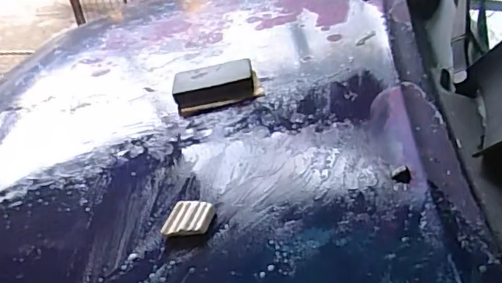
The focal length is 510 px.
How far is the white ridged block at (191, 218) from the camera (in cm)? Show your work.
Edges: (160, 232), (212, 205)
Real size ≈ 7.3 cm
Size in pixels = √((212 − 160)² + (232 − 205)²) = 59 px
Distance from the camera = focal length × real size ÷ size in pixels = 510 × 7.3 ÷ 59 = 63.1 cm
